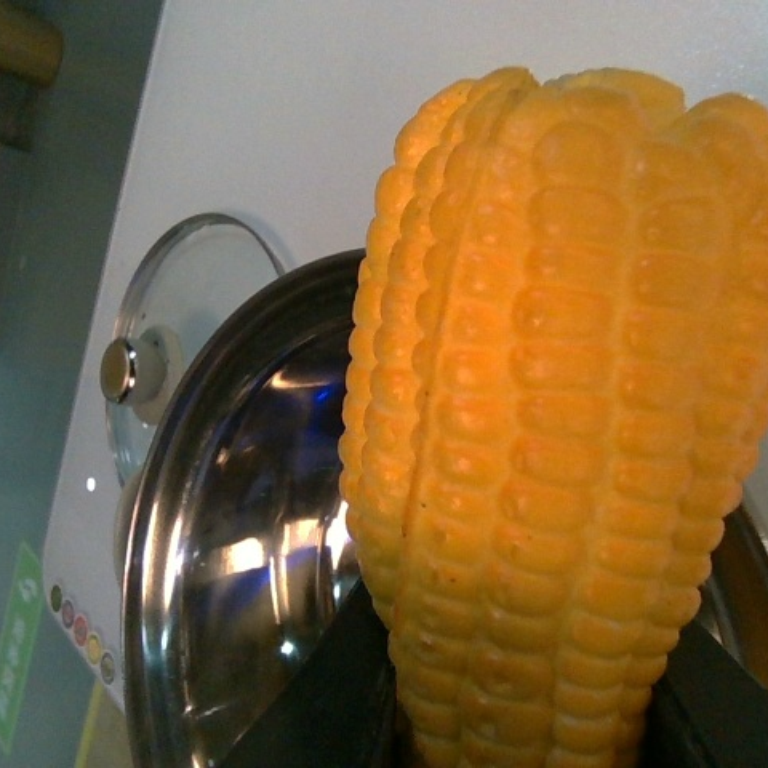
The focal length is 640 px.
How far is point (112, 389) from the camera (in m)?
0.419
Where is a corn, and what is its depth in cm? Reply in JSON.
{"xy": [575, 402], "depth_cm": 6.1}
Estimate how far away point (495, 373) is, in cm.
6.3
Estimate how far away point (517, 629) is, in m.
0.063
